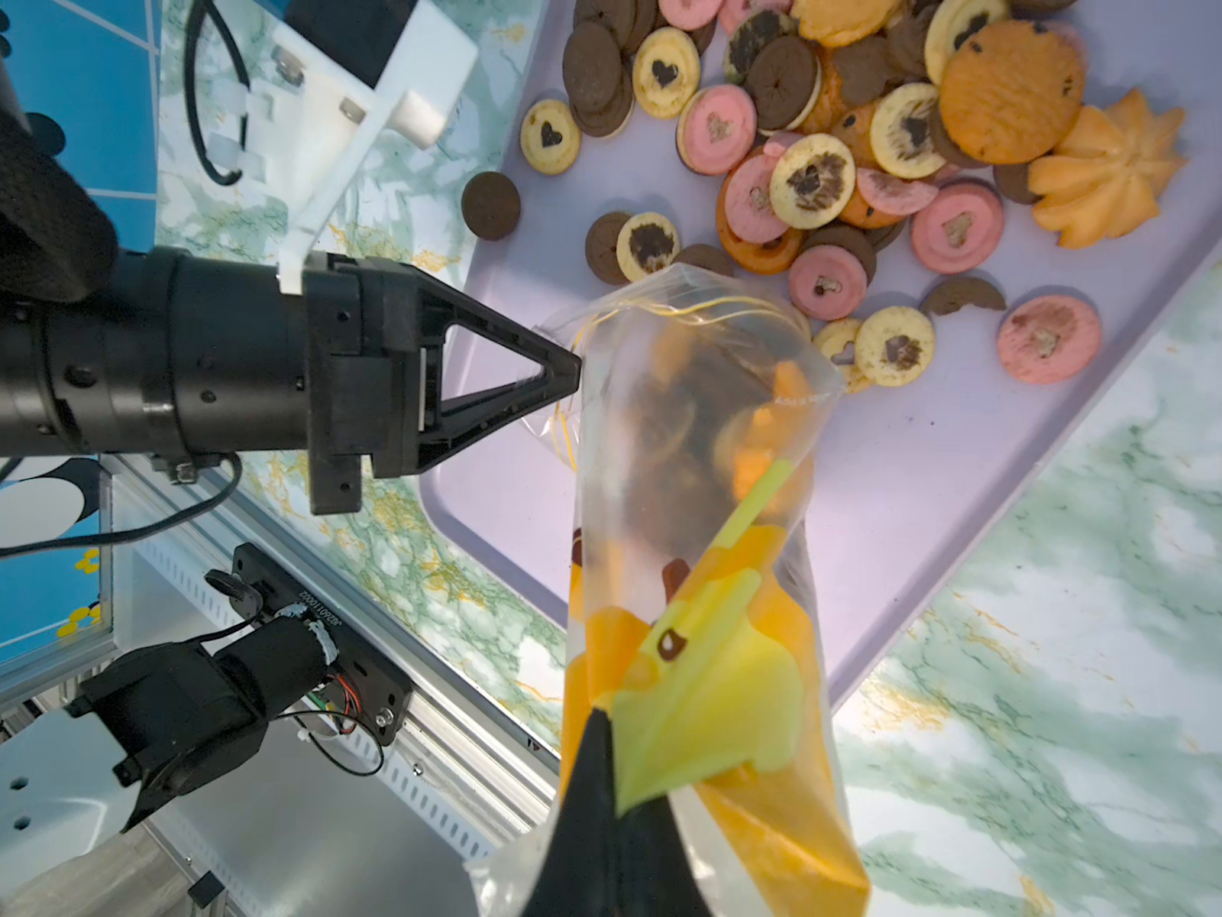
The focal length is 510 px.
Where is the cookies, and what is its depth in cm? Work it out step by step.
Pixel: (828, 160)
Edges: (783, 153), (841, 211)
Span in the image = √((841 - 783)² + (211 - 153)²) = 82 px
Real span ≈ 3.1 cm
Distance = focal length × real span / span in the image = 510 × 3.1 / 82 = 19.3 cm
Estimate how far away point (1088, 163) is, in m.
0.169
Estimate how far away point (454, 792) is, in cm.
39.9
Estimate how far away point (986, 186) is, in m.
0.193
